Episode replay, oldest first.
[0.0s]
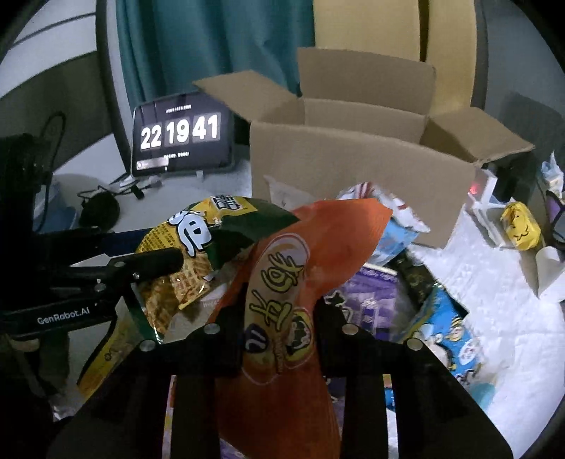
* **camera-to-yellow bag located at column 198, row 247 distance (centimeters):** 13
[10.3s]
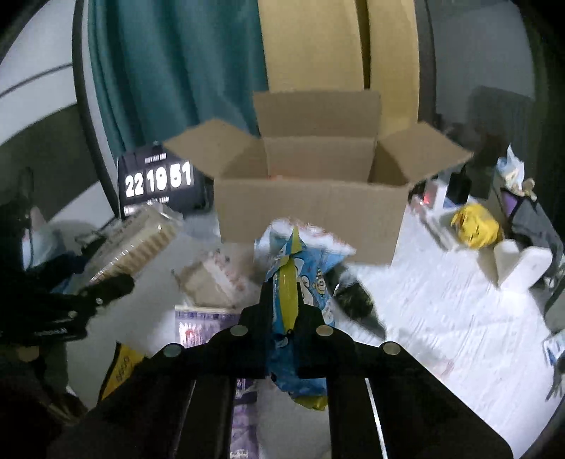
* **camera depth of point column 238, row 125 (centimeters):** 45
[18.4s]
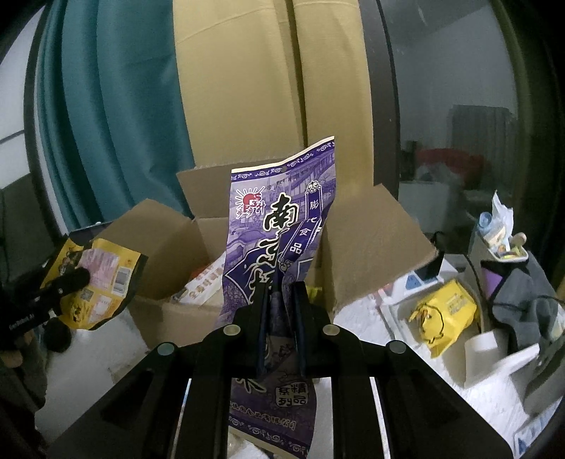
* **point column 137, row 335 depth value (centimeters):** 31
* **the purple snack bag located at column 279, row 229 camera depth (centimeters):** 11
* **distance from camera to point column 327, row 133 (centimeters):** 30
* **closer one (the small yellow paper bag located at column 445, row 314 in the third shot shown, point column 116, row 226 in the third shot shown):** small yellow paper bag located at column 445, row 314 in the third shot shown
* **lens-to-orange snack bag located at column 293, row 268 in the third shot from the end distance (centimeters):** 9
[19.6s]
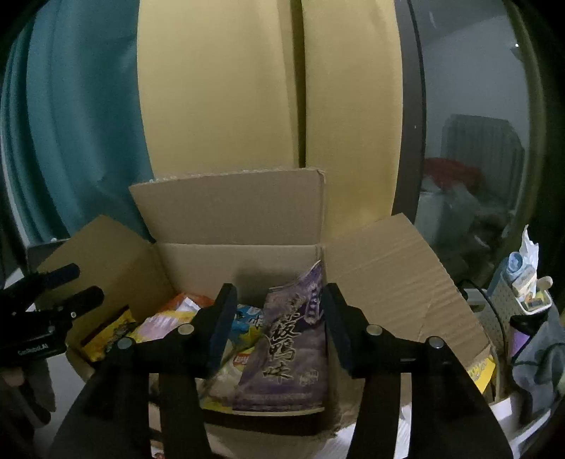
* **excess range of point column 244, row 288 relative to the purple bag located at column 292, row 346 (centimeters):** 15
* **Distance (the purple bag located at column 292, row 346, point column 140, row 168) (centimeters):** 35
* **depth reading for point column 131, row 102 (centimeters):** 24
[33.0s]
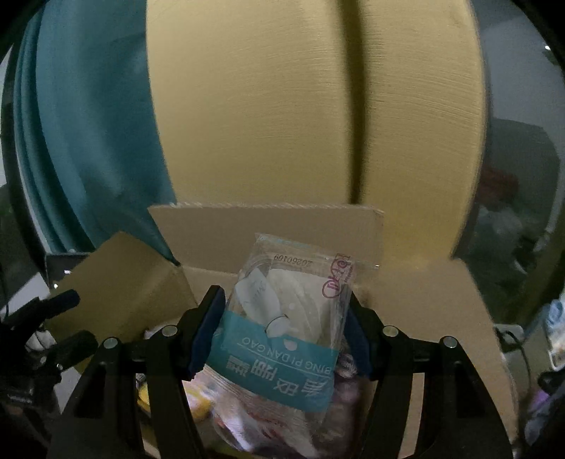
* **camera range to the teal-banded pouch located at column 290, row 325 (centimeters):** 9
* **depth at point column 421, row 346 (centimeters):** 6
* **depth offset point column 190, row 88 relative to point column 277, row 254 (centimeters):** 3
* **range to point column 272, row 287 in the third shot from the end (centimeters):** 11
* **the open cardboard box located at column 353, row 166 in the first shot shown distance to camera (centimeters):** 20
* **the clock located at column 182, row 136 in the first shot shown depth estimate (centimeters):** 38
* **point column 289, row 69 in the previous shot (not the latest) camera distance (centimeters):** 17
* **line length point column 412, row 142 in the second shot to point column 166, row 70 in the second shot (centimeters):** 55
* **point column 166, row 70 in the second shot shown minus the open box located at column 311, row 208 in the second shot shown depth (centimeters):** 8
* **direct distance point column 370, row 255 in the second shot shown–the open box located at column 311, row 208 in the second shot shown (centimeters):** 11
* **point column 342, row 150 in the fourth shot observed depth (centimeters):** 20
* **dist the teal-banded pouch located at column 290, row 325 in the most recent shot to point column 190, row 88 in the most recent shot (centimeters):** 20
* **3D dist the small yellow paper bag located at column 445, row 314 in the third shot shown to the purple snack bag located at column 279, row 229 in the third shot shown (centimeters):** 26
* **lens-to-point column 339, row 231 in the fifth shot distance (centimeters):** 19
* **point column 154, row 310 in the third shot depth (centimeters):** 22
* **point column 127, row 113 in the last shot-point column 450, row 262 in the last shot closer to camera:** point column 450, row 262 in the last shot
